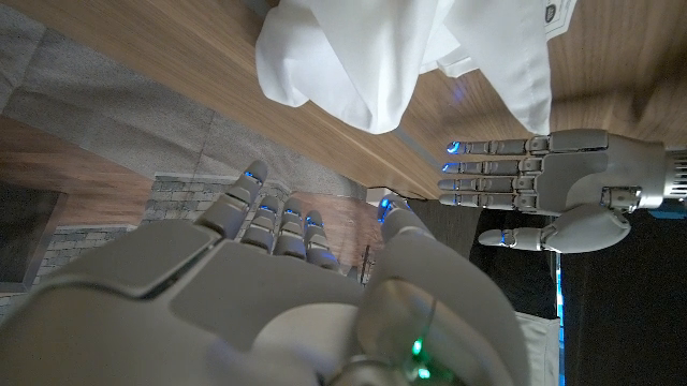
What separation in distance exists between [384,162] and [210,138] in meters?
0.37

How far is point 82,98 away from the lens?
13.49 inches

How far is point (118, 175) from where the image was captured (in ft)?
1.20

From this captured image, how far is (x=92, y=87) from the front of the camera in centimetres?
35.2

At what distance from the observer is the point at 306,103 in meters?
0.38

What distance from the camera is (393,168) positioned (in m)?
0.58

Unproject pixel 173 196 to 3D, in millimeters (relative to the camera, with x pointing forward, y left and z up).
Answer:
(421, 293, 3)

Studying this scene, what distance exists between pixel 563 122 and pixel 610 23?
150 mm

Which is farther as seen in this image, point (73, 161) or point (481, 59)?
point (73, 161)

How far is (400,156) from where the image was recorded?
0.51m

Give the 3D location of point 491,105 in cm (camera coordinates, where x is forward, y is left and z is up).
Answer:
(31.3, -20.1, 11.3)

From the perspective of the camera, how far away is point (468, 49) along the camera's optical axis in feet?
0.60

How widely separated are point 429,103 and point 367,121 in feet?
0.46

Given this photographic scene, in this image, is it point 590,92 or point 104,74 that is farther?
point 104,74

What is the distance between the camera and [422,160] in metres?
0.51

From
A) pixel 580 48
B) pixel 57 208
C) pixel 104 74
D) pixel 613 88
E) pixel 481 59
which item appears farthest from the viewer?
pixel 104 74

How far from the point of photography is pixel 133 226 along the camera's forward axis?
1.247ft

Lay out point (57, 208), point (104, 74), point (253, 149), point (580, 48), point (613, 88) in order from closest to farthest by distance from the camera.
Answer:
point (580, 48) < point (613, 88) < point (57, 208) < point (104, 74) < point (253, 149)

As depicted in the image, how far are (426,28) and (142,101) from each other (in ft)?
1.47

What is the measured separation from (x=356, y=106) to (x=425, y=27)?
0.320 ft

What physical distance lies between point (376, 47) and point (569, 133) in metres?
0.28

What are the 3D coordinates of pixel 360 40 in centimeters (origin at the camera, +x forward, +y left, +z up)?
(17.9, -1.6, 11.0)
